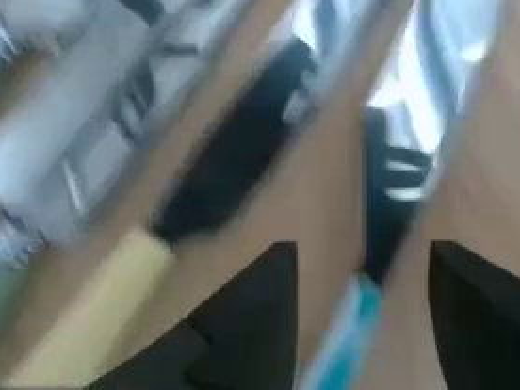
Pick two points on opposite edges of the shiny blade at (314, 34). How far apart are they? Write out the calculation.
Physical size ~ 1.6 cm
Edge pixels: (286, 15), (353, 60)
Apparent size = sqrt((353 - 286)**2 + (60 - 15)**2) = 81 px
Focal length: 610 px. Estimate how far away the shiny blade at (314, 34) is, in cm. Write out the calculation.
Distance from the camera = focal length * physical size / apparent size = 610 * 1.6 / 81 = 12.0 cm
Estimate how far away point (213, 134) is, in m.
0.127
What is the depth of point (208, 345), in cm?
6.6
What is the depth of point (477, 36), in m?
0.124
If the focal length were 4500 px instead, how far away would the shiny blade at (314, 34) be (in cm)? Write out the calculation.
Distance from the camera = focal length * physical size / apparent size = 4500 * 1.6 / 81 = 88.9 cm
